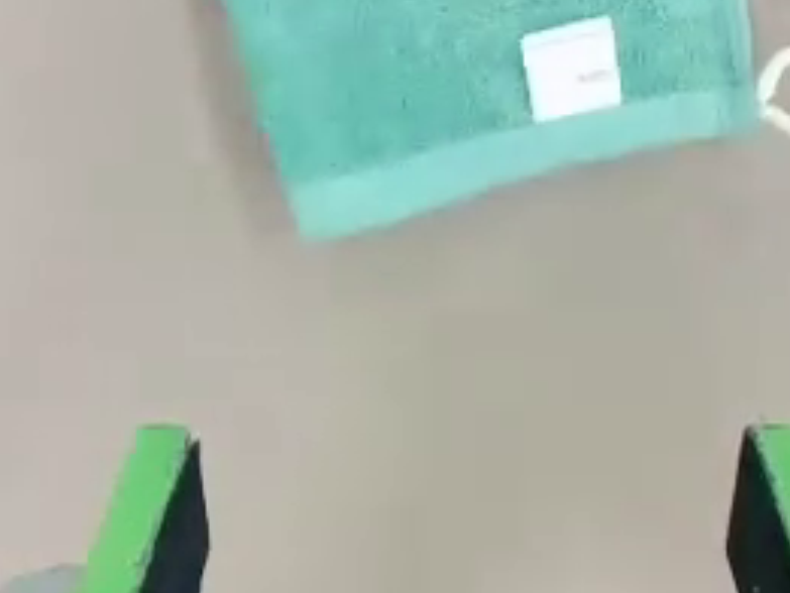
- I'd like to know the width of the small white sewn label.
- 3.1 centimeters
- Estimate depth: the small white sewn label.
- 37.3 centimeters
